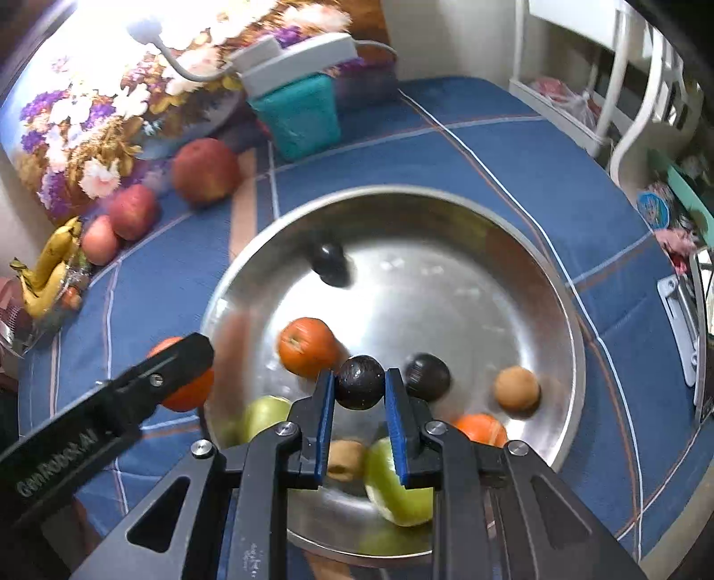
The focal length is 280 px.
<question>what is distance between the small dark round fruit at pixel <359, 383> and the round steel bowl at pixel <527, 250></question>
<answer>13.0 cm</answer>
<question>what is distance between point <218, 264> and point <382, 199></question>
<answer>14.8 cm</answer>
<question>what is distance between point <226, 133> and point <211, 156></question>
<answer>9.2 cm</answer>
<question>what is distance between point <289, 105> and point <367, 142></question>
<answer>9.6 cm</answer>
<question>Where along the depth axis is the round steel bowl at pixel <527, 250>, counting from the camera?</question>
<answer>14.6 cm</answer>
<question>Tell me if point <211, 156> is beyond 9 cm from the camera.</question>
<answer>Yes</answer>
